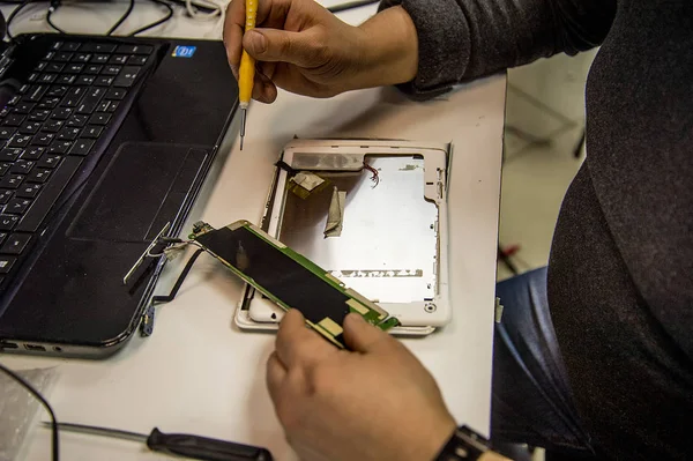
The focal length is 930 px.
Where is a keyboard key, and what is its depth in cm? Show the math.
Pixel: (47, 195)
Edges: (21, 230), (77, 157)
Apparent size = √((77 − 21)² + (230 − 157)²) = 92 px
True size ≈ 8.6 cm
Depth = focal length × true size ÷ apparent size = 930 × 8.6 ÷ 92 = 86.9 cm
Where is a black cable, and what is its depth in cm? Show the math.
Pixel: (178, 281)
Edges: (158, 303), (202, 250)
Apparent size = √((202 − 158)² + (303 − 250)²) = 69 px
True size ≈ 6.1 cm
Depth = focal length × true size ÷ apparent size = 930 × 6.1 ÷ 69 = 82.2 cm
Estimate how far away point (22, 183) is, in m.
0.89
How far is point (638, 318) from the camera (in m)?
0.78
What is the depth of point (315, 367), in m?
0.71
